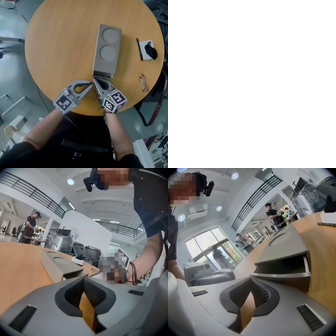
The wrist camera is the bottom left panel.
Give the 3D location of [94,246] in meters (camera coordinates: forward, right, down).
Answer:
(2.761, 0.559, -0.317)

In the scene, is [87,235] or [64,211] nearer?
[87,235]

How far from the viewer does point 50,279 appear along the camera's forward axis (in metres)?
0.178

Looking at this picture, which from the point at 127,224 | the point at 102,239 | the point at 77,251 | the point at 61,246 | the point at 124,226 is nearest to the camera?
the point at 77,251

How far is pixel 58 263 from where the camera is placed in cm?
19.9

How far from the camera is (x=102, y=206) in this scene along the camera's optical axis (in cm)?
445.4

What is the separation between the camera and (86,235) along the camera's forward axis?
299.5 centimetres

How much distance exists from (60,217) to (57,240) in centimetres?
432.8

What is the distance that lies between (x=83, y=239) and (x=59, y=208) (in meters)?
4.013

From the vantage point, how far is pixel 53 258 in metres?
0.230

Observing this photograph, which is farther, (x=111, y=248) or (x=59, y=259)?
(x=111, y=248)

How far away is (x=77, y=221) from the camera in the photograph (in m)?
3.356

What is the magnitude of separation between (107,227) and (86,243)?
3.091 meters

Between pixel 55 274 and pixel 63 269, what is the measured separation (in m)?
0.039

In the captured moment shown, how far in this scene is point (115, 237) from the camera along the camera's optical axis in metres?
3.726

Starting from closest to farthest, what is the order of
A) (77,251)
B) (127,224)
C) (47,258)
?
(47,258)
(77,251)
(127,224)

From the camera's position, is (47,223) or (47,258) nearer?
(47,258)

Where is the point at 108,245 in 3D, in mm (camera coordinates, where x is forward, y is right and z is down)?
(2468, 1294, -365)

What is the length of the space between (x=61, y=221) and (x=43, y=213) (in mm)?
1700

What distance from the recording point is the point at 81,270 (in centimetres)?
24.1

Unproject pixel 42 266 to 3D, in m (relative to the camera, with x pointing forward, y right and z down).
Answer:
(0.235, -0.240, 0.084)

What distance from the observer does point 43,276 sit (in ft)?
0.563

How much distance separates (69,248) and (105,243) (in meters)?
1.922
